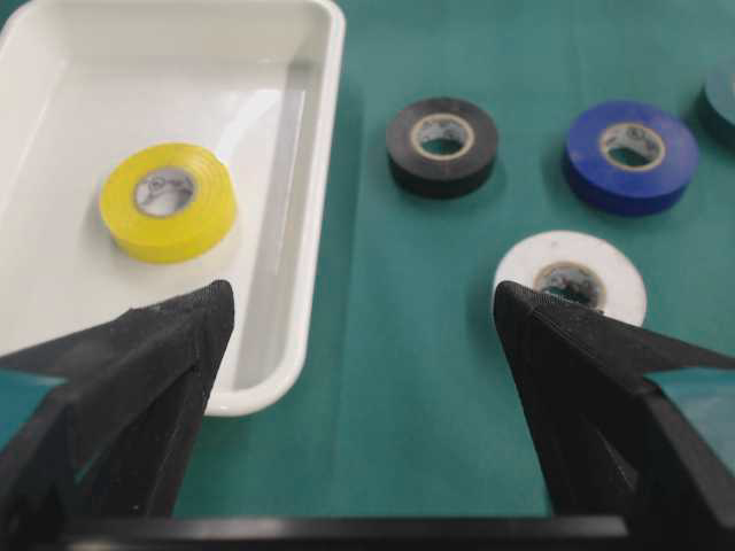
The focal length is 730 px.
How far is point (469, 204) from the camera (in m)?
0.433
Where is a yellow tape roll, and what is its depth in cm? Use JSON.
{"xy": [167, 201], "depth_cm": 43.5}
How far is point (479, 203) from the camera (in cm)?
43.3
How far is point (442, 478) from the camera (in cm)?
34.6
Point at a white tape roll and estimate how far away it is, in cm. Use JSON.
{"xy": [575, 266], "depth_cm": 38.6}
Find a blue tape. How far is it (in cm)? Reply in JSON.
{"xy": [616, 188], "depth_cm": 41.2}
